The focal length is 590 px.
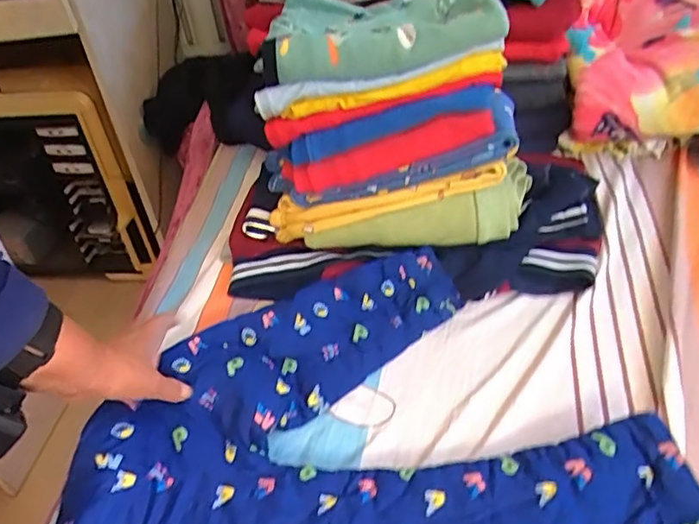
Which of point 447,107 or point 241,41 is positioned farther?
point 241,41

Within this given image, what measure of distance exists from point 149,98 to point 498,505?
947 mm

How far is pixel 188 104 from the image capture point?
1086 mm

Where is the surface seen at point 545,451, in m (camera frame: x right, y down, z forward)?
(0.162, 0.157, 0.493)

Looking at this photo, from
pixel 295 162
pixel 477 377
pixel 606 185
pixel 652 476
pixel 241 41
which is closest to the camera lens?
pixel 652 476

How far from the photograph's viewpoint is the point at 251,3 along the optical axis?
942 millimetres

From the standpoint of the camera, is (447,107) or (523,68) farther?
(523,68)

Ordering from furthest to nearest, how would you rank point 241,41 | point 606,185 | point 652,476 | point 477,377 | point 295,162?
point 241,41, point 606,185, point 295,162, point 477,377, point 652,476

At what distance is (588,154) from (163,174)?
30.43 inches

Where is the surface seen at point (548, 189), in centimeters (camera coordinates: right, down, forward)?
(24.2, -8.9, 72.0)

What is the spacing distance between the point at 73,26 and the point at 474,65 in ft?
2.086

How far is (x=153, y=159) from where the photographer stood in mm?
1132

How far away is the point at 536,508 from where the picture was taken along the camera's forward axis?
451mm

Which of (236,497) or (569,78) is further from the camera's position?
(569,78)

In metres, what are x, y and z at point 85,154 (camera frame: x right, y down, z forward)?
(-0.502, -0.205, 1.107)

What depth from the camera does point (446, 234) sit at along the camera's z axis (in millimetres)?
677

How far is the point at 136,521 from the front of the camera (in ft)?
1.505

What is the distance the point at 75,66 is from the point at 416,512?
92.0 centimetres

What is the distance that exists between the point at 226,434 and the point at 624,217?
1.908 feet

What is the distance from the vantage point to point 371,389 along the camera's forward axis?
593 millimetres

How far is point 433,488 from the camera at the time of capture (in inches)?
18.79

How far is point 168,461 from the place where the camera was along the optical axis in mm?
499

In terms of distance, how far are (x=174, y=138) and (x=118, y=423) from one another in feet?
2.416
